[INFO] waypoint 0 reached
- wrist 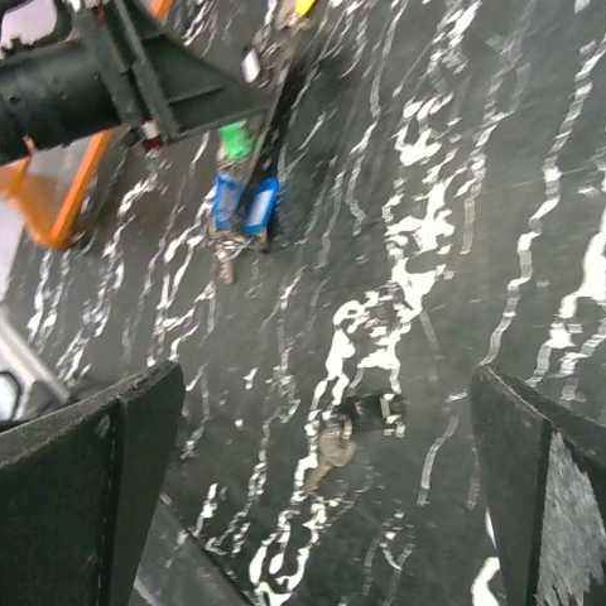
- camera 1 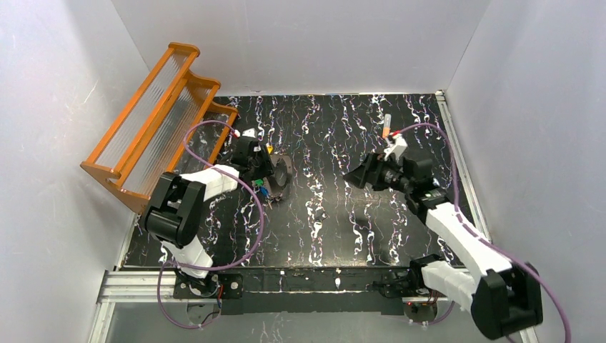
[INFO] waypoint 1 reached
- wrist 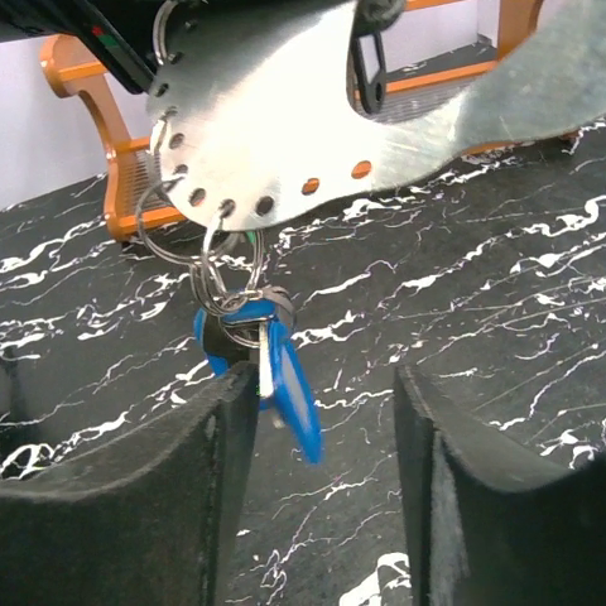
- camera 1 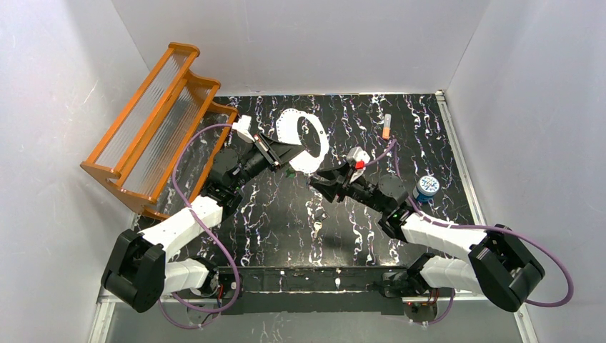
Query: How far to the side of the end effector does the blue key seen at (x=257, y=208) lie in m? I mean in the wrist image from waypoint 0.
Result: Left by 0.059 meters
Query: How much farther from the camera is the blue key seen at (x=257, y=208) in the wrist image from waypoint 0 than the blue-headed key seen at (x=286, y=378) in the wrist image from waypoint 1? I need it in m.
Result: 0.280 meters
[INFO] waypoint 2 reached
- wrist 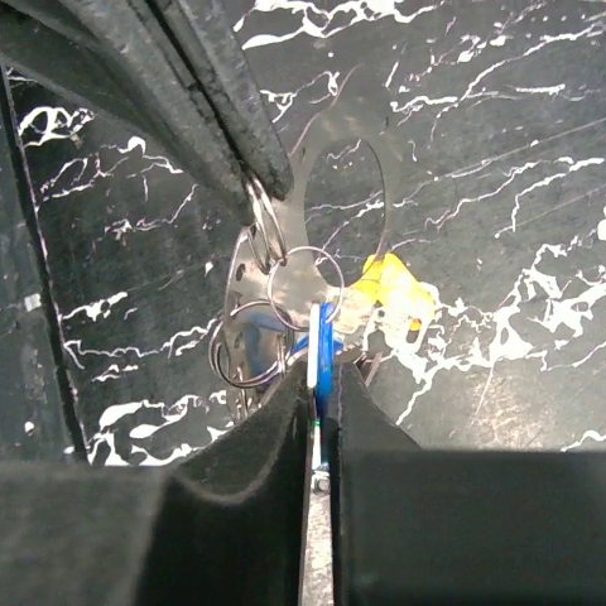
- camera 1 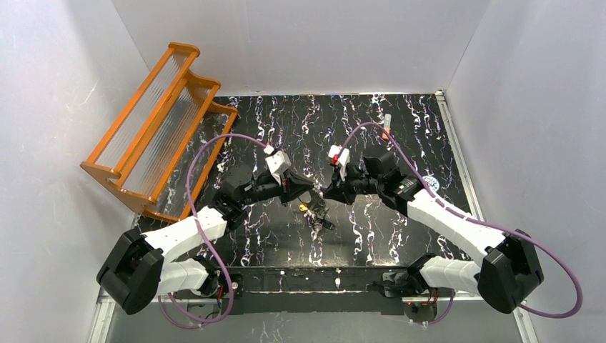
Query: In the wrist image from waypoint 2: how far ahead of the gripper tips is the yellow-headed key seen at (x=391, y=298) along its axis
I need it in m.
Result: Around 0.114 meters
